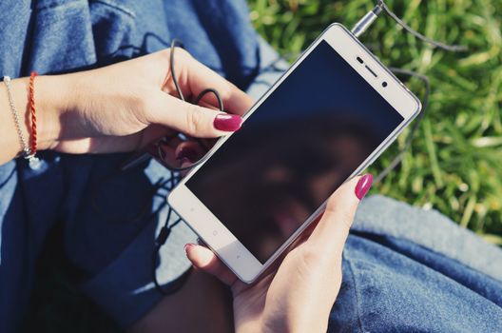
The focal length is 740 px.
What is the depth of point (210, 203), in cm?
43.3
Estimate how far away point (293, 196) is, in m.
0.425
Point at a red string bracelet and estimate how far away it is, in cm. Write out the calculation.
Position in the image: (32, 112)
Edge pixels: (32, 71), (34, 155)
Size in the image = √((34 − 32)² + (155 − 71)²) = 84 px
True size ≈ 4.7 cm
Distance = focal length × true size / size in the image = 740 × 4.7 / 84 = 41.4 cm
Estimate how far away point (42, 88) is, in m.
0.417
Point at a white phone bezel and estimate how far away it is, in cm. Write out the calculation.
Position in the image: (219, 229)
Edge pixels: (207, 244), (380, 64)
Size in the image = √((380 − 207)² + (244 − 64)²) = 250 px
True size ≈ 14.4 cm
Distance = focal length × true size / size in the image = 740 × 14.4 / 250 = 42.6 cm
